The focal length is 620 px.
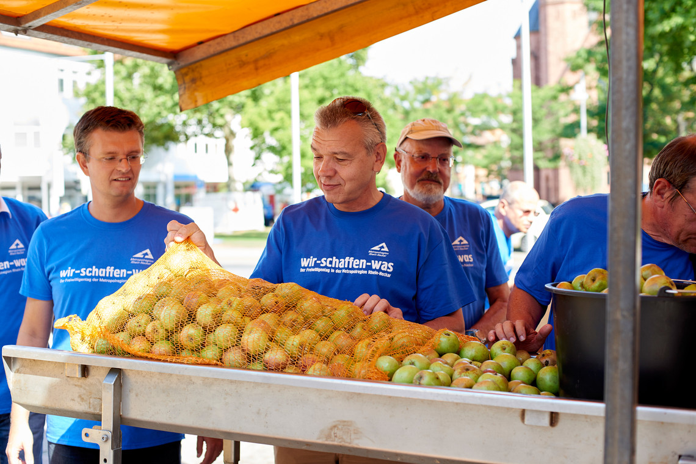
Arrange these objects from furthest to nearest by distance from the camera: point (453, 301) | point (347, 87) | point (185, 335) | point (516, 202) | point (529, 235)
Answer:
point (347, 87), point (529, 235), point (516, 202), point (453, 301), point (185, 335)

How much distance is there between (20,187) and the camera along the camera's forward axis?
3894cm

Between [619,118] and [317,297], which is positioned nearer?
[619,118]

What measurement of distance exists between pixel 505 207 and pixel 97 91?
88.5 ft

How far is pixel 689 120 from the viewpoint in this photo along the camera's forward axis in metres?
23.5

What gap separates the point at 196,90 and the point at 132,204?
3.79ft

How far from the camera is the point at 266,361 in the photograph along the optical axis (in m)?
2.07

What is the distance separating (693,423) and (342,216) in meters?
1.89

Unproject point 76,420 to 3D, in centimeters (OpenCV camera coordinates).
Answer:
(-124, 86, 285)

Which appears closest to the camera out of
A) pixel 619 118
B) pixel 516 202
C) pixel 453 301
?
pixel 619 118

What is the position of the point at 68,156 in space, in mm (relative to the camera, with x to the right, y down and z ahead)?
(-15949, -4296, 35469)

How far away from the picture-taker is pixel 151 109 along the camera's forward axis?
2736 cm

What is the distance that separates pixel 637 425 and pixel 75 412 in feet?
5.90

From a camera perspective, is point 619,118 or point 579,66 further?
point 579,66

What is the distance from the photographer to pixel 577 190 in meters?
43.5

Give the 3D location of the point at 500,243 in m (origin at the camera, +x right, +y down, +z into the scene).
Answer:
(1.19, 0.09, 4.85)

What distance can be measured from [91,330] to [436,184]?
2498 millimetres

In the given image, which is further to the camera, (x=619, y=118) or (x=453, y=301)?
(x=453, y=301)

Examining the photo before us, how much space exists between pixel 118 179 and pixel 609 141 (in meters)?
2.49

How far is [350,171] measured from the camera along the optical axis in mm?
2945

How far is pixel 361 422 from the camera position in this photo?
5.86 feet

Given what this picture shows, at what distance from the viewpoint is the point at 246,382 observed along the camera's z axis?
6.26 ft

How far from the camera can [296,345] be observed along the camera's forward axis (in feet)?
6.91
